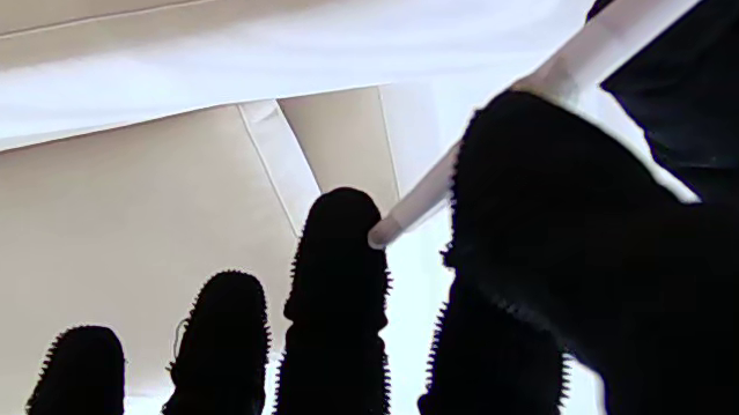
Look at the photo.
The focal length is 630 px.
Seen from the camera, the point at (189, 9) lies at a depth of 49 cm.
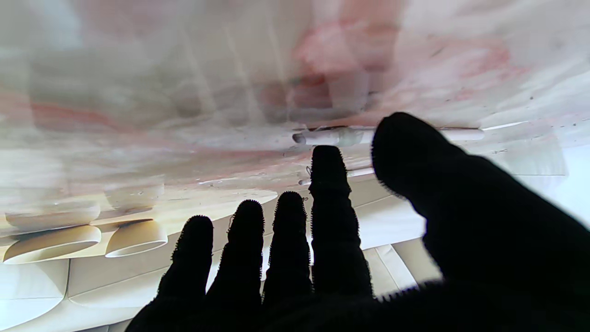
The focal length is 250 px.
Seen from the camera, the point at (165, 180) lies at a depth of 21 cm.
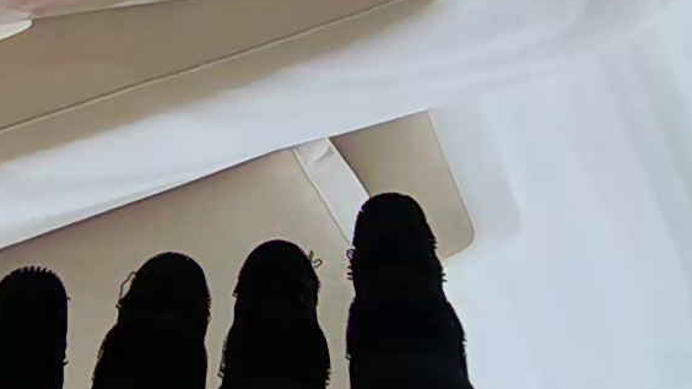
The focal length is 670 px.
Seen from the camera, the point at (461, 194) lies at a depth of 58 cm.
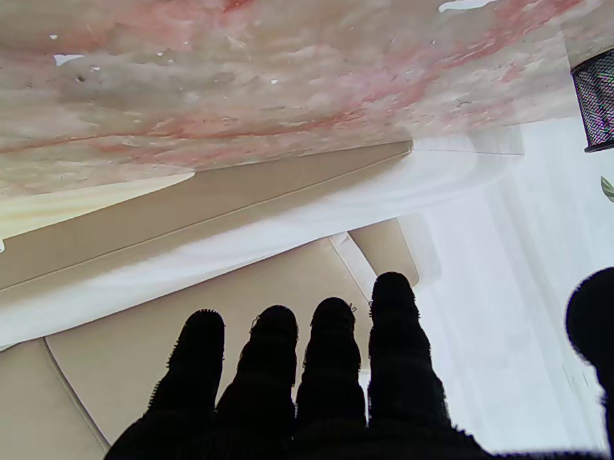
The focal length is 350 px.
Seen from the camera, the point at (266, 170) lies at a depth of 54 cm.
